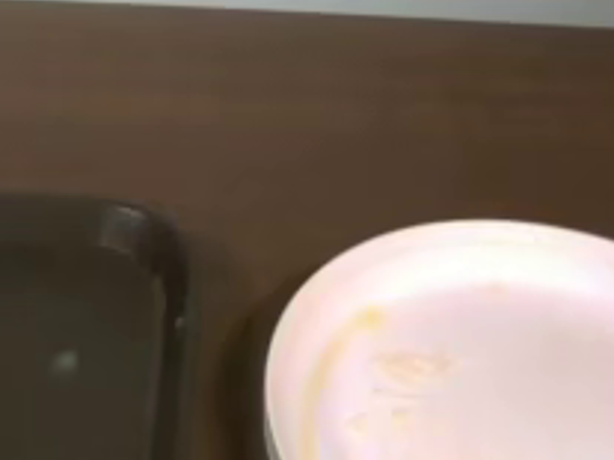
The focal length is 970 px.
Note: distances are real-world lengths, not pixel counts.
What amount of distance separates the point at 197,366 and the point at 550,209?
19.3 centimetres

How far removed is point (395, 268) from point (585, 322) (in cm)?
7.2

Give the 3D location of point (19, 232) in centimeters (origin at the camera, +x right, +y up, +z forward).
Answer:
(-12.0, -0.1, 39.4)

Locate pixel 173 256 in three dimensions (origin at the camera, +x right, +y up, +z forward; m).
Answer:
(-0.054, -0.010, 0.387)

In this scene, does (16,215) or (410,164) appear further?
(410,164)

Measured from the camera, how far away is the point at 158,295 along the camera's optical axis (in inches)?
14.77

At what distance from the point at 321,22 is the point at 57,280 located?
298 millimetres

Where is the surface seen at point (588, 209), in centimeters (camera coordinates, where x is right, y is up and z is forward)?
(12.8, 1.1, 45.9)

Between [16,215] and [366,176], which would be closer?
[16,215]

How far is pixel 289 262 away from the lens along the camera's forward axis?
40.5 centimetres

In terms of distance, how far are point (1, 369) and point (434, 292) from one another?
16.0 centimetres

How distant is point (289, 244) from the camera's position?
0.415 meters

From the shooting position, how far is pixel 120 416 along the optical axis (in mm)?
322

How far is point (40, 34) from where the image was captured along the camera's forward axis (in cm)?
56.1

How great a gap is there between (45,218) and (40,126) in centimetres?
9.4

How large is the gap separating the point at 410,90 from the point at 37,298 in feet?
0.862

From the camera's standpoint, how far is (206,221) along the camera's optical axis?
423mm

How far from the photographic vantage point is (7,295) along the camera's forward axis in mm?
364

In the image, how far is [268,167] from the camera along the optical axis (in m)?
0.462

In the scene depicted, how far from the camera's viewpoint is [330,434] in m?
0.315
